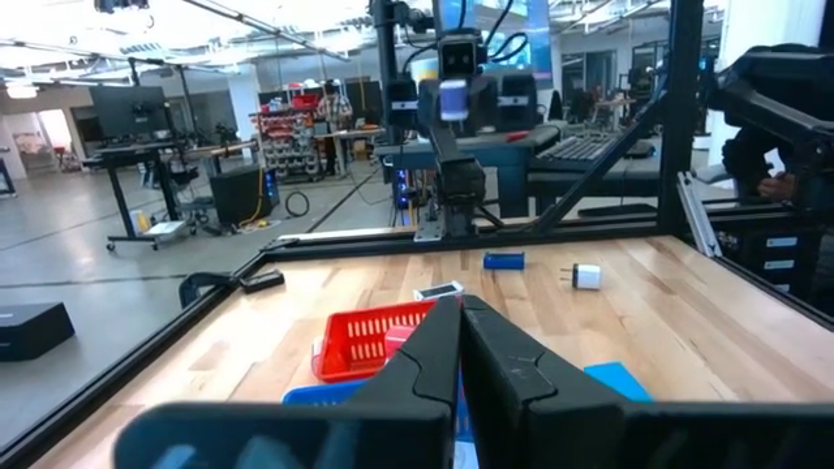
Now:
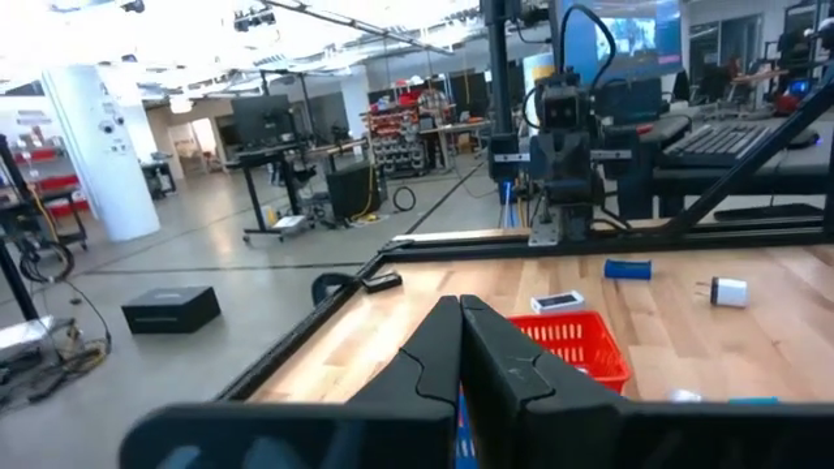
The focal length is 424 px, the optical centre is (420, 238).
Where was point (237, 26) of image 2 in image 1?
[99, 5]
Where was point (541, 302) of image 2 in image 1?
[423, 293]
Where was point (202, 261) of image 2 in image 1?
[50, 274]
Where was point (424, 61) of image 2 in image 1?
[318, 65]
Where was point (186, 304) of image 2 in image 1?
[24, 324]
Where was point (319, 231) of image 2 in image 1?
[202, 238]
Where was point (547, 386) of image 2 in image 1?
on the gripper
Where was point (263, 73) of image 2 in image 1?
[133, 62]
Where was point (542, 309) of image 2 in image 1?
[424, 299]
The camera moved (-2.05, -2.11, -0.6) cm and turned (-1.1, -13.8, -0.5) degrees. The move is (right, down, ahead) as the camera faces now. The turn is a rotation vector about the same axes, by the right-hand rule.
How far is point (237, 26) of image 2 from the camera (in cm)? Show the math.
In image 1: (99, 5)
Lens distortion: small
Corrected for the turn = (99, 5) rotated by (1.1, 13.8, 0.5) degrees = (237, 24)
Shift in y = 24 - 26 = -2 px, too small to triangulate
Estimated depth: about 476.8 cm
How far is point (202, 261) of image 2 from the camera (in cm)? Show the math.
In image 1: (50, 274)
Lens distortion: small
Corrected for the turn = (50, 274) rotated by (1.1, 13.8, 0.5) degrees = (201, 259)
Shift in y = 259 - 261 = -2 px, too small to triangulate
Estimated depth: about 396.6 cm
